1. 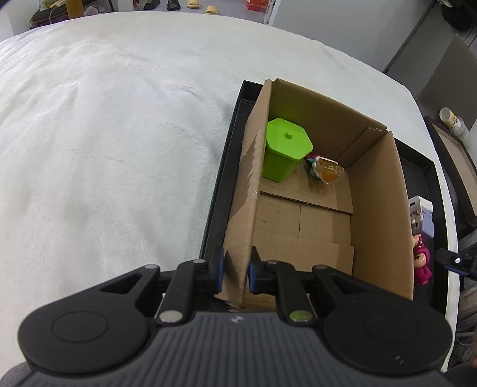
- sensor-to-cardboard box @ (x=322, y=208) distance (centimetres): 24.5
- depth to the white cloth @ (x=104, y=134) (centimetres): 24.3
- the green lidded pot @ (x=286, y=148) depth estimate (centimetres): 20.6
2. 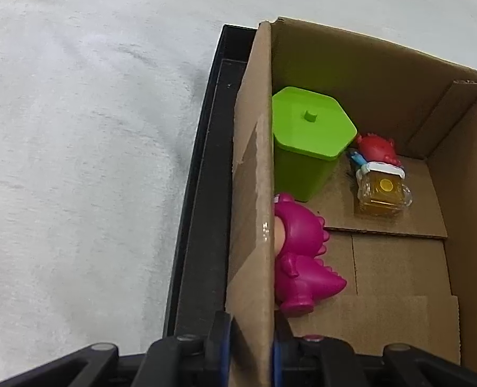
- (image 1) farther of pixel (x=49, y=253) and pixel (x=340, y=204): pixel (x=340, y=204)
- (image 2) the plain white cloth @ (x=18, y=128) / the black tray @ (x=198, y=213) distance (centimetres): 14.7
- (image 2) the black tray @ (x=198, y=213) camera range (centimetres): 23.3
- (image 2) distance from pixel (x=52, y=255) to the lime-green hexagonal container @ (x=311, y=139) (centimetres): 16.0
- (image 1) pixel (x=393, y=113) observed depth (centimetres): 40.0
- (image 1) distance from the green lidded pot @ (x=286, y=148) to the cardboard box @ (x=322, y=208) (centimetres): 8.8
